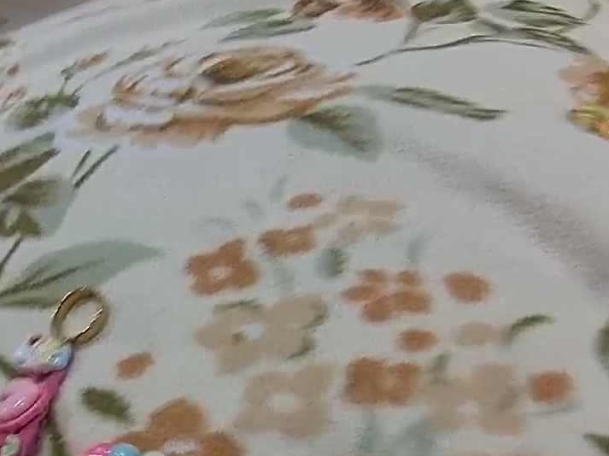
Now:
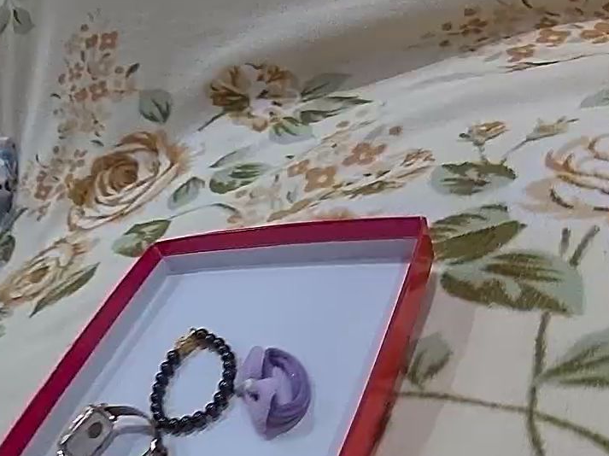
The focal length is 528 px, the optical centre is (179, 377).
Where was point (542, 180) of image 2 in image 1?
[98, 105]
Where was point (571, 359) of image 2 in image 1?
[21, 282]
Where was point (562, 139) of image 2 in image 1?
[147, 62]
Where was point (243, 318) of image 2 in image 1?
out of view
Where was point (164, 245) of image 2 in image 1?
out of view
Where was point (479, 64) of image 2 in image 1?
out of view
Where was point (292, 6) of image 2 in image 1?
out of view
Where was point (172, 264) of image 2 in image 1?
out of view
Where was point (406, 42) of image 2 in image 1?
out of view
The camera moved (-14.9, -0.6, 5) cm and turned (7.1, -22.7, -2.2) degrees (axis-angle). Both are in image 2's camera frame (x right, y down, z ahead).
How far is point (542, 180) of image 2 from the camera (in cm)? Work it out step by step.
Same point in image 1: (98, 105)
Lens distortion: too large to triangulate
Depth by eye ≈ 25.2 cm
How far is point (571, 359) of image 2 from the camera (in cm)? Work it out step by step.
Same point in image 1: (21, 282)
Lens distortion: too large to triangulate
Depth by eye ≈ 18.1 cm
